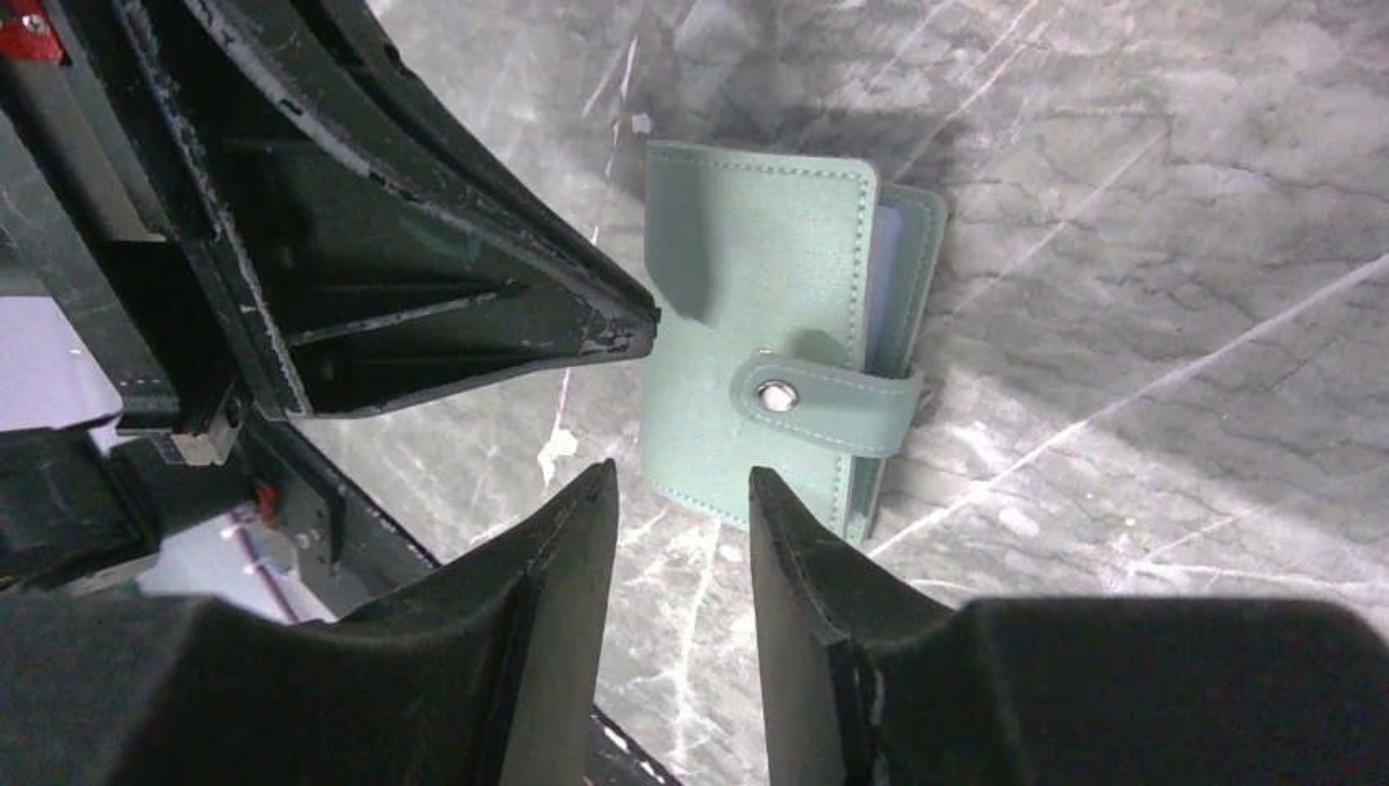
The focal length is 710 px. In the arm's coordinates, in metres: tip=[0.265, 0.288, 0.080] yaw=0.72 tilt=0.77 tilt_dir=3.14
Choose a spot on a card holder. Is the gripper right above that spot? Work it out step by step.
Card holder: pixel (793, 249)
Where the gripper would land: (768, 422)
Gap right in the image ≈ 0.000 m
Gap up in the image ≈ 0.041 m
Image right, in the arm's axes = (cos(yaw), sin(yaw)) = (cos(0.72), sin(0.72)) = (0.752, 0.659)
Image up, in the arm's axes = (-sin(yaw), cos(yaw)) = (-0.659, 0.752)
Move = gap right × image right + gap up × image up = 0.000 × (0.752, 0.659) + 0.041 × (-0.659, 0.752) = (-0.027, 0.031) m
New position = tip + move = (0.265, 0.288) + (-0.027, 0.031) = (0.238, 0.319) m
Length of the move = √((-0.027)² + 0.031²) = 0.041 m
Lined up (within 0.02 m)? 0.041 ≥ 0.02, so no
